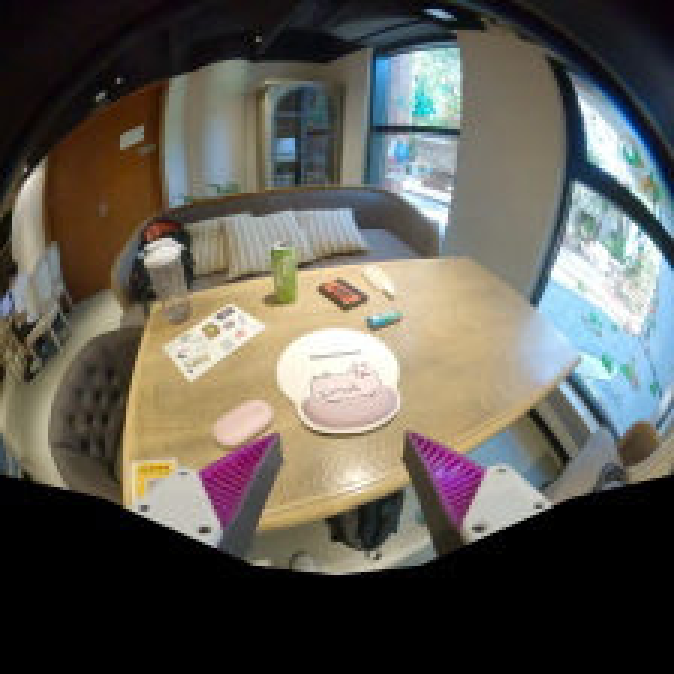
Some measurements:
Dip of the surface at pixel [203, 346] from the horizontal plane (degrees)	0°
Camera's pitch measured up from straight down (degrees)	49°
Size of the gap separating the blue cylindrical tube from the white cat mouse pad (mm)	25mm
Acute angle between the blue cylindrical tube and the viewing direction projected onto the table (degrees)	65°
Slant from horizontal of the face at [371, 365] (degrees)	1°
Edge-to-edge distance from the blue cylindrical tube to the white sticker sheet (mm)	228mm
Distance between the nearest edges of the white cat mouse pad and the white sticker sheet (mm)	85mm
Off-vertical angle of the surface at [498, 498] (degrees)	49°
